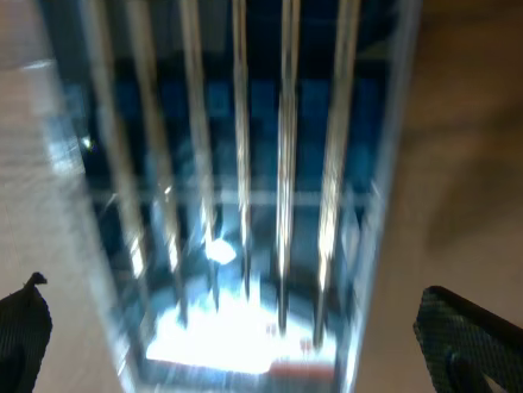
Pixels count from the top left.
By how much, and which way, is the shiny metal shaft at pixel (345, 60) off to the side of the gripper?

0.024 m right

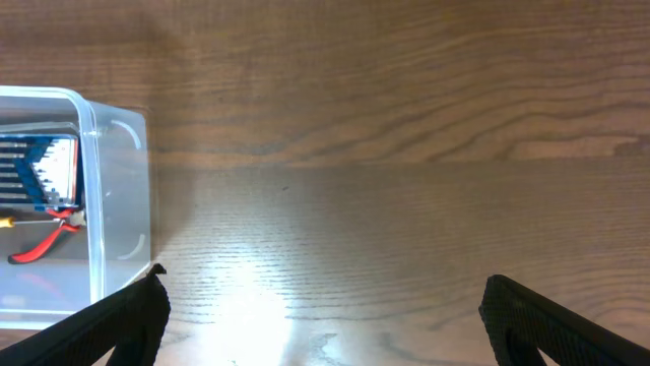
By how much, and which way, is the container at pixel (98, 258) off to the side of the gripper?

0.171 m left

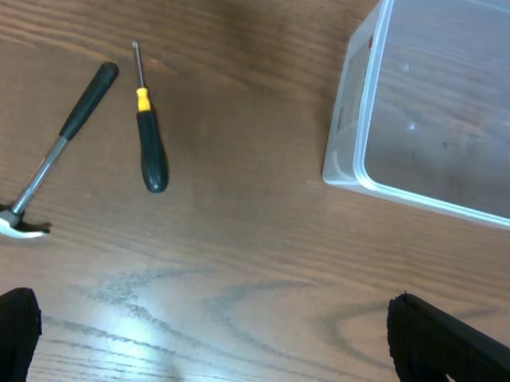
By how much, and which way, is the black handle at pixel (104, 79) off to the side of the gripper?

0.106 m left

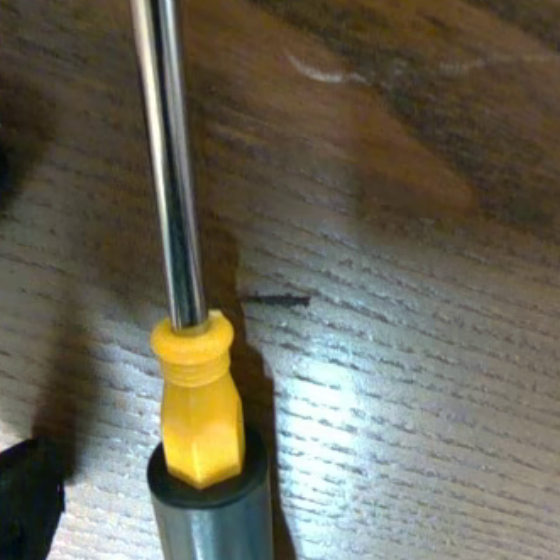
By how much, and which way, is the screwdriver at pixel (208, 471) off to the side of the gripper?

0.016 m left

